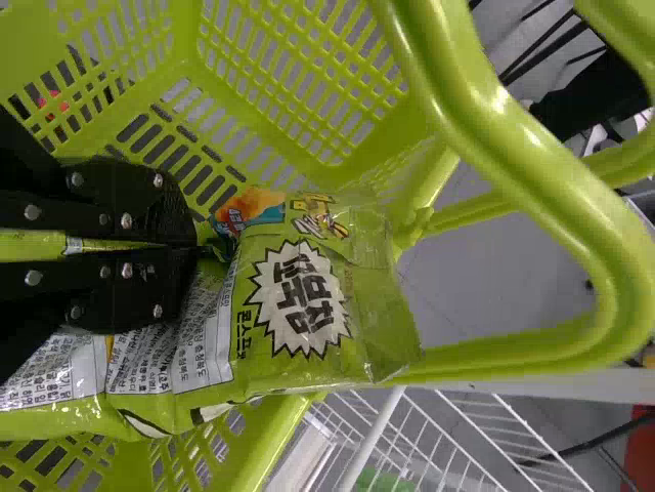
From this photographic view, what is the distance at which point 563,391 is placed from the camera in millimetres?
273

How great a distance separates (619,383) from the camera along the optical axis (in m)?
0.24

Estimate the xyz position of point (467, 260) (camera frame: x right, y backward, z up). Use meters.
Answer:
(0.499, -1.491, -0.064)

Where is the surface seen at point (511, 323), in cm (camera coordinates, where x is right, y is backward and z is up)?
(66.7, -149.6, -29.7)

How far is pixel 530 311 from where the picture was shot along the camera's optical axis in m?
1.56

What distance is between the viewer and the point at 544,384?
0.28 meters

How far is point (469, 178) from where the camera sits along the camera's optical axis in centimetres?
161.2

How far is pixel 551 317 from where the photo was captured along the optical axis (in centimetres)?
160.5

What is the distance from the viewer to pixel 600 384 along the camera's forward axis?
25.2 centimetres

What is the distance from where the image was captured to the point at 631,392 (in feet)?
0.77

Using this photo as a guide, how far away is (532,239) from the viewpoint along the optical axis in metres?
1.70
